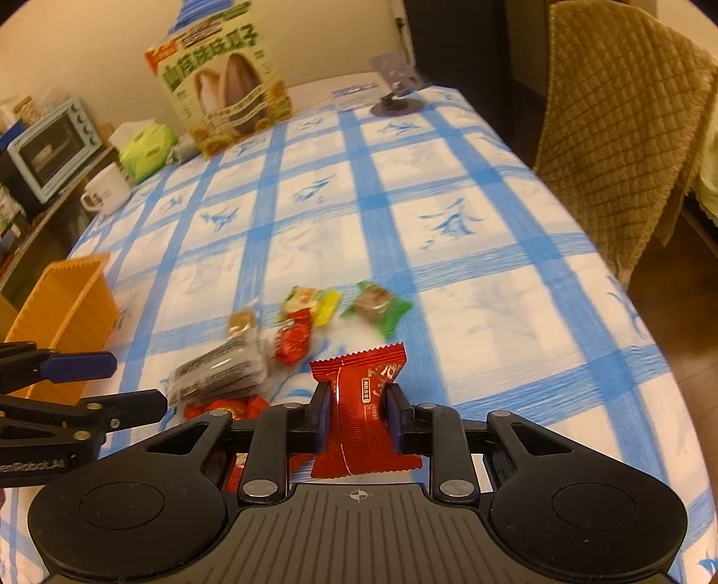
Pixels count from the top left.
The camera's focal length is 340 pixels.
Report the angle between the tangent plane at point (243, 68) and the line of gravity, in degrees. 1
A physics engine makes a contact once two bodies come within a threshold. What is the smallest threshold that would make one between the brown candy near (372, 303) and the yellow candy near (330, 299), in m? 0.018
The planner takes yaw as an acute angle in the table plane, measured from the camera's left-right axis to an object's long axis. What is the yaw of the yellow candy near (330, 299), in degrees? 69
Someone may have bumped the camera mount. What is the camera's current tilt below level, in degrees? 48
